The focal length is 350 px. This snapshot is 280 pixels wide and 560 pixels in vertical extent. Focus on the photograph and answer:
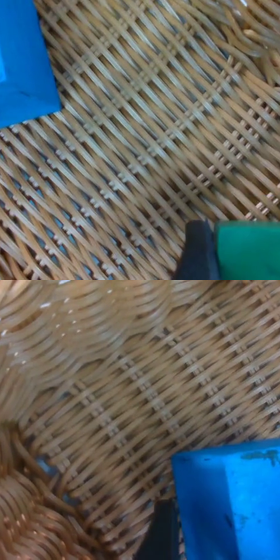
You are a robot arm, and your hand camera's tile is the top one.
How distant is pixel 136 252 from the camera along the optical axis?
0.478 feet

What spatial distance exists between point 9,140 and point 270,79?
0.372ft

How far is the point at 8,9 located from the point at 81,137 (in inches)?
2.20

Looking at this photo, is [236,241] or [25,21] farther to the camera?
[25,21]

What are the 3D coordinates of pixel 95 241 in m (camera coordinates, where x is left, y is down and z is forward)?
(0.019, 0.043, 0.150)

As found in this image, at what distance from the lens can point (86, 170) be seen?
15.3cm

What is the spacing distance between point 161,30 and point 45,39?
1.98 inches

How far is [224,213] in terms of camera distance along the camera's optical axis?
143 mm

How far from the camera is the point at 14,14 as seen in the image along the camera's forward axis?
0.422 feet

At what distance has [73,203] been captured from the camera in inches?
6.05

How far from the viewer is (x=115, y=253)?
0.148 metres

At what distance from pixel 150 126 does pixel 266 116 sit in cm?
4.7

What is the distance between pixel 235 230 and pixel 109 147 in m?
0.073

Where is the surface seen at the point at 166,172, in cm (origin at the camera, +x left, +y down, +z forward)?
(-1.1, 1.4, 14.8)

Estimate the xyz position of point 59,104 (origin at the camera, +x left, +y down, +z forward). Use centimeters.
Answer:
(3.4, -1.5, 15.3)

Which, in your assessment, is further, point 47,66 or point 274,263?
point 47,66

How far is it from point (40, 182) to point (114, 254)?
0.044 m

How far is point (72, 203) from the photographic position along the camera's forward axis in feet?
0.501

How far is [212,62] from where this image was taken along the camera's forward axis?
149mm

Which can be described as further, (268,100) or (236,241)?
(268,100)

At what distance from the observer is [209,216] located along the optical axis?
0.471 ft
